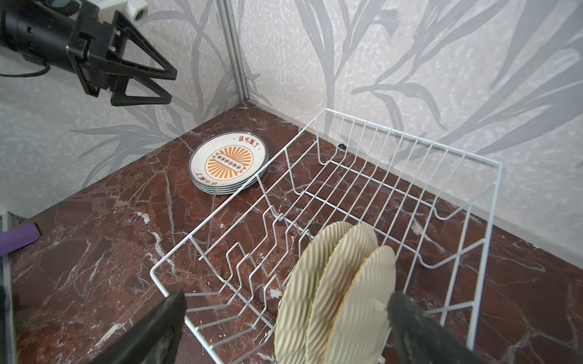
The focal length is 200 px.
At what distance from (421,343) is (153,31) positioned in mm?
765

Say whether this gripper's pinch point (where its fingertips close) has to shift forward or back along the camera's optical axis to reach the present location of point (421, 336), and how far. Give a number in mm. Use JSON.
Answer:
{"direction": "back", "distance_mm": 23}

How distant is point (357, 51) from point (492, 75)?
9.27 inches

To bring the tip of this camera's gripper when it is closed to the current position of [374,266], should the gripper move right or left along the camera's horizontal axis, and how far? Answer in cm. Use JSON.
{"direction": "right", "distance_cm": 9.1}

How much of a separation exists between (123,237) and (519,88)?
2.471 feet

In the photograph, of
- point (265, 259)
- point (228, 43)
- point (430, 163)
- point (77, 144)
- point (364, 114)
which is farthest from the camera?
point (228, 43)

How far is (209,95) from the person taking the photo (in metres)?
0.74

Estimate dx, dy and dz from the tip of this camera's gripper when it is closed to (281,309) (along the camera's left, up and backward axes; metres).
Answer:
(0.004, -0.062, -0.101)

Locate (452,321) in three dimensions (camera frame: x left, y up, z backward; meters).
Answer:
(-0.251, -0.192, -0.305)

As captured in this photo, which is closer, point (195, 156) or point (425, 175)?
point (425, 175)

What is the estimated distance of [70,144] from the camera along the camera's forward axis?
1.765 feet

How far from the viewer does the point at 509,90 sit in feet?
1.05

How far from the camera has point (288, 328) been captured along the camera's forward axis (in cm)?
20.1

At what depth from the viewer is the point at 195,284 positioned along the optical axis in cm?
36.5

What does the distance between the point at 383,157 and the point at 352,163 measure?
8.8 cm

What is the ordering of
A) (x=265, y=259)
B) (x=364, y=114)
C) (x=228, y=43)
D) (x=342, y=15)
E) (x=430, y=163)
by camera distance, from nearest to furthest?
(x=265, y=259) → (x=342, y=15) → (x=430, y=163) → (x=364, y=114) → (x=228, y=43)

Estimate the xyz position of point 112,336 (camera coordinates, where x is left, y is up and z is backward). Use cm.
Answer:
(27.3, -22.7, -32.3)

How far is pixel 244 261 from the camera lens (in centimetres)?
38.5

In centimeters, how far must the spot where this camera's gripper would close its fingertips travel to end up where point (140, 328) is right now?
5.6

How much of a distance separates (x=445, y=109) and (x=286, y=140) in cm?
37.2

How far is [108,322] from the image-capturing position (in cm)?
33.6

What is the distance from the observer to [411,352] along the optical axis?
8.0 centimetres

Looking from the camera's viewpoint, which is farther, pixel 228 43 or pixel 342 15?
pixel 228 43

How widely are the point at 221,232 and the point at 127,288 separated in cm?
18.2

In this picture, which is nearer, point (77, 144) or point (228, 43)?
point (77, 144)

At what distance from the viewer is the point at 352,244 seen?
22.7cm

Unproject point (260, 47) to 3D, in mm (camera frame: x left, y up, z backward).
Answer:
(77, 395, -638)
